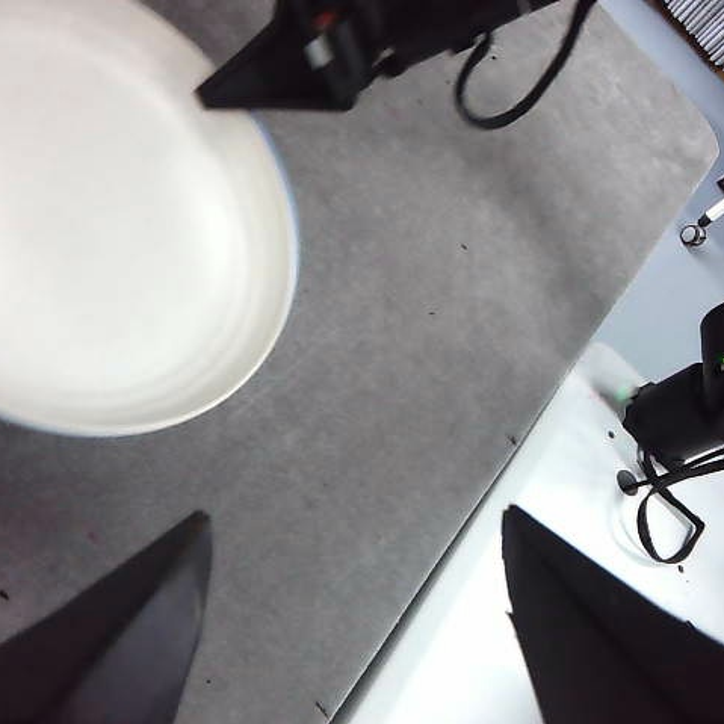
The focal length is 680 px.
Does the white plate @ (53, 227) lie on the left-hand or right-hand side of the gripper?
Left
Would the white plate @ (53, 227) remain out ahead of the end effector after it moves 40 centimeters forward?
No
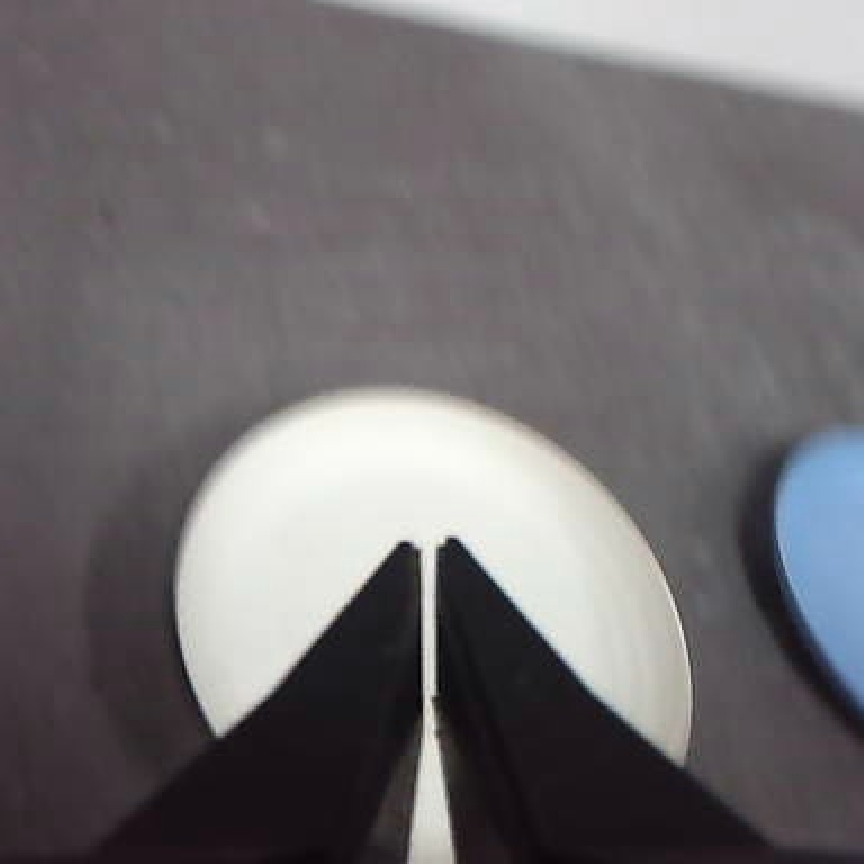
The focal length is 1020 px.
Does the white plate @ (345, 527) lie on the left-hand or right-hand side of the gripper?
Left
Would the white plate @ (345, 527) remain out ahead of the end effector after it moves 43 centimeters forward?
No
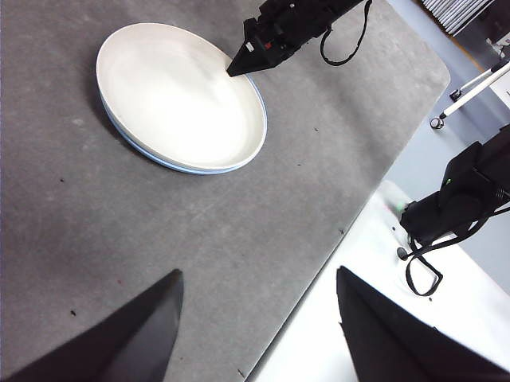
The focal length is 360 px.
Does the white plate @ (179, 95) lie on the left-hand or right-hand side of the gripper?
Left
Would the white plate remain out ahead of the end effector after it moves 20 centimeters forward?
Yes
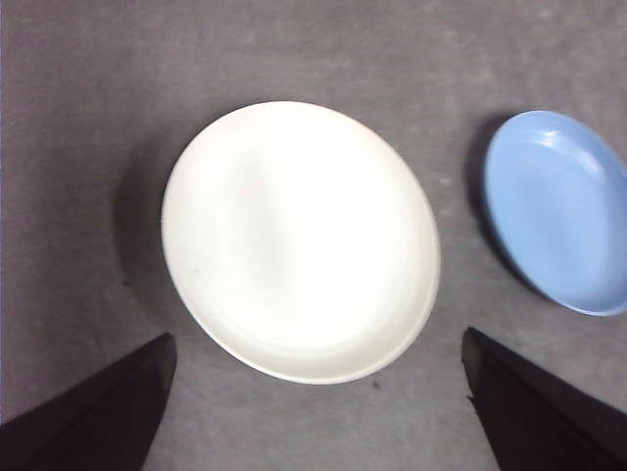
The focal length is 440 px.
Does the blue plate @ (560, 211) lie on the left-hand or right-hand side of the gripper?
Right
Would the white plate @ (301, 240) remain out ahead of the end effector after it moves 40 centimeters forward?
No
